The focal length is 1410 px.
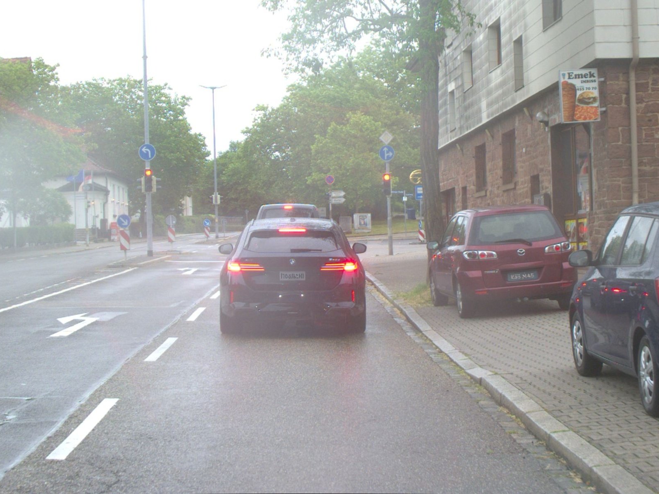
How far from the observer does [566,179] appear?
27.9 meters

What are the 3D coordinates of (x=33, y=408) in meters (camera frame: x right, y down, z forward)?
(-2.36, 1.27, 11.19)

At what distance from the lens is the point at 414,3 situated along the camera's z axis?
24.5 m

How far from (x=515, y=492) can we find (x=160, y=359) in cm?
768

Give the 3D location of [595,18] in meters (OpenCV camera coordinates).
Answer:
(4.50, -3.84, 23.93)

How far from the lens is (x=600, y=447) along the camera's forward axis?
28.9 feet

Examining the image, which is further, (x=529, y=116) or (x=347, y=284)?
(x=529, y=116)

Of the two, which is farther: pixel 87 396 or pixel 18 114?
pixel 18 114

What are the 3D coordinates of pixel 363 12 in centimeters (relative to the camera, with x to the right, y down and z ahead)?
(62, -427, 2590)

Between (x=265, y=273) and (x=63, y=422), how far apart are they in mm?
7278

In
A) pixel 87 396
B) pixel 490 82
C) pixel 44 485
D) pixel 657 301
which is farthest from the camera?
pixel 490 82

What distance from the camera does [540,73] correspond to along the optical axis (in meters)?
28.6

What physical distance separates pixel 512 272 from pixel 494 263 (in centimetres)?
26

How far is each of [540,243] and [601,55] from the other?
5790 mm

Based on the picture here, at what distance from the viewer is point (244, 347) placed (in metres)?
17.2

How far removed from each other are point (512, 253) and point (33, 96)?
60088 mm

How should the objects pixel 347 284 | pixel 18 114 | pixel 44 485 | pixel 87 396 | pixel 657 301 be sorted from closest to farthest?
1. pixel 44 485
2. pixel 657 301
3. pixel 87 396
4. pixel 347 284
5. pixel 18 114

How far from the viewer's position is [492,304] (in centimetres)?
1936

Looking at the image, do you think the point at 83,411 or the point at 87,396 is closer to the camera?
the point at 83,411

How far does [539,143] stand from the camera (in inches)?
1198

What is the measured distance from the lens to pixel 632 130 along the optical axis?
23454mm

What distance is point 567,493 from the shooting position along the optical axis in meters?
7.84

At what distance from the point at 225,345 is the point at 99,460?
793 centimetres
